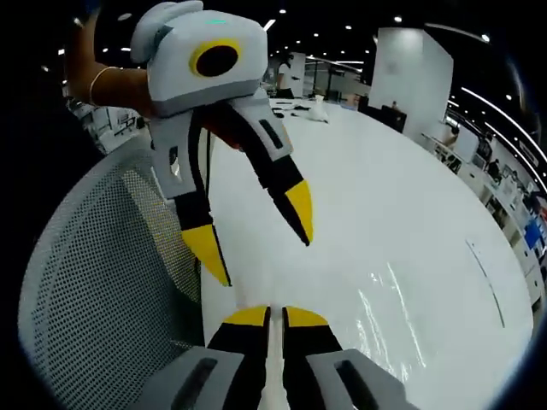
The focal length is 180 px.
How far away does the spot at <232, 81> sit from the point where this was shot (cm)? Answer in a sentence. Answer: The spot at <232, 81> sits about 8.8 cm away.
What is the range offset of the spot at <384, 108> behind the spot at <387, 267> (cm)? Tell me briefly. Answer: About 161.4 cm further away.
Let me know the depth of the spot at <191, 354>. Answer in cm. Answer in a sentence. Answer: Its depth is about 4.8 cm.
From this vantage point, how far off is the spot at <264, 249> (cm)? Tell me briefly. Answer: About 23.5 cm.
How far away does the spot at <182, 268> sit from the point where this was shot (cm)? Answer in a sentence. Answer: I'd estimate 20.3 cm.
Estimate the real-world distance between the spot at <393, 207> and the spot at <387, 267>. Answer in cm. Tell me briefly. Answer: About 16.6 cm, straight-line.
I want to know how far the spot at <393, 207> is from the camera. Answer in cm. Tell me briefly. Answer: 32.3 cm or so.
